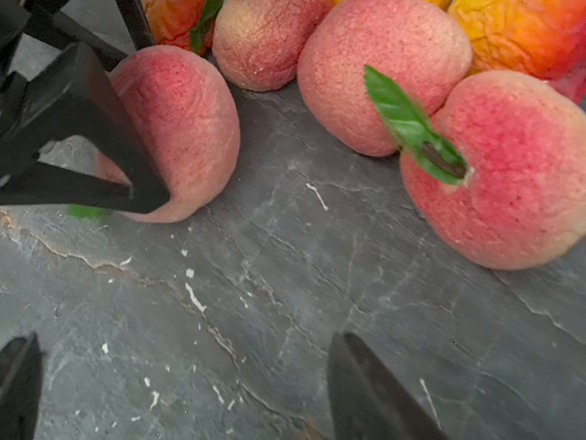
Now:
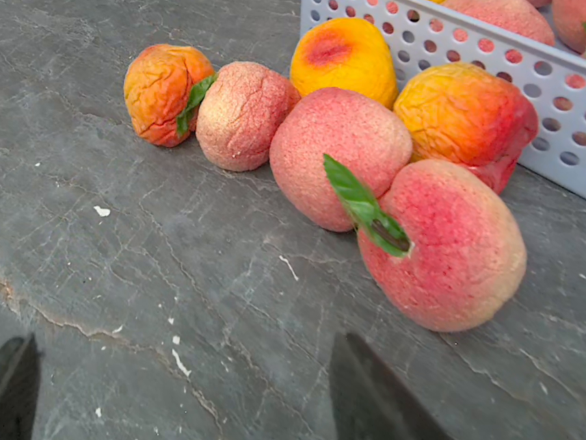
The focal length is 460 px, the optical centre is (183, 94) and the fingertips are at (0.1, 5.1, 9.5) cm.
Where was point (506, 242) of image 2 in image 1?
out of view
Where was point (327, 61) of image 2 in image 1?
out of view
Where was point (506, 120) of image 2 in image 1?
out of view
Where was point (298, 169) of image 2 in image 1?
[332, 85]
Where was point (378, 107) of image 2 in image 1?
[433, 9]
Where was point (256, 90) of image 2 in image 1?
out of view
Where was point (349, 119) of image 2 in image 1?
[396, 23]
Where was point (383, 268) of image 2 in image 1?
[432, 197]
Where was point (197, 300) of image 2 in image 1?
[213, 230]
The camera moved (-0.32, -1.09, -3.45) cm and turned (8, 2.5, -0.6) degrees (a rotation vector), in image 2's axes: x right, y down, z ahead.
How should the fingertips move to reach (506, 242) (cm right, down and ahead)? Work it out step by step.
In image 1: out of view, so can't triangulate
Estimated depth ~ 18.6 cm
Right of the camera ~ 13.1 cm
Down from the camera ~ 5.6 cm
Offset = (right, down, depth) - fingertips = (13.1, 5.6, 18.6) - (0.1, 5.1, 9.5) = (13.0, 0.5, 9.1) cm
Between the fingers? no
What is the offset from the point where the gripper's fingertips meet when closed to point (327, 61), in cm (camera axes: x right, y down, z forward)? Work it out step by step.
In image 1: out of view, so can't triangulate
Estimated depth ~ 28.4 cm
Right of the camera = (x - centre x) * depth / focal length = (327 - 183) * 28.4 / 460 = 8.9 cm
Down from the camera = (y - centre y) * depth / focal length = (61 - 94) * 28.4 / 460 = -2.0 cm
Offset = (right, down, depth) - fingertips = (8.9, -2.0, 28.4) - (0.1, 5.1, 9.5) = (8.8, -7.1, 18.9) cm
Between the fingers? no
